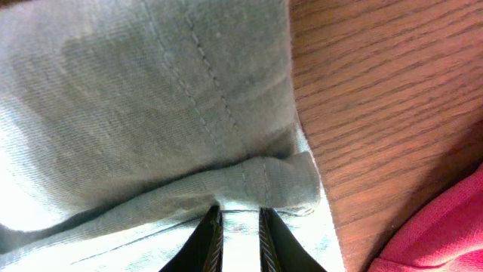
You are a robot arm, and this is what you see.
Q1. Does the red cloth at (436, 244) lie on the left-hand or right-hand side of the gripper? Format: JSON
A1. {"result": "right"}

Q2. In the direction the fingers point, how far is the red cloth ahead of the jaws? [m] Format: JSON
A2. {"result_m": 0.009}

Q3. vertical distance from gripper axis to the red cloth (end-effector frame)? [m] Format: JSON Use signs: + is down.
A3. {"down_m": 0.020}

